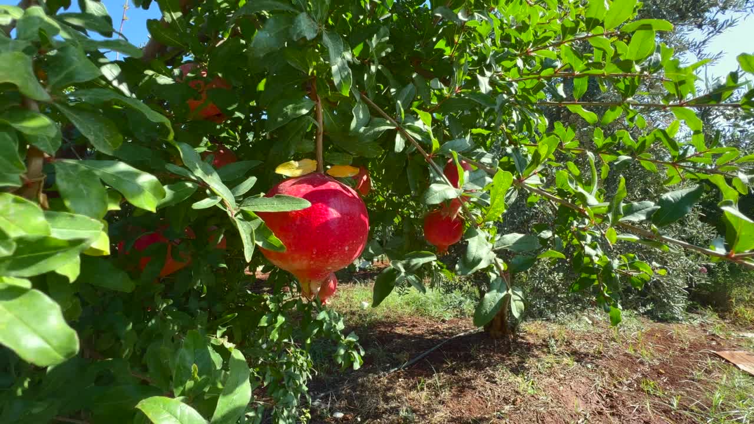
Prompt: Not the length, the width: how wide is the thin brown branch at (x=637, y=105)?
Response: 0.4 centimeters

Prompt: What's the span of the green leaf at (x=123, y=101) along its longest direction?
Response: 6.0 centimeters

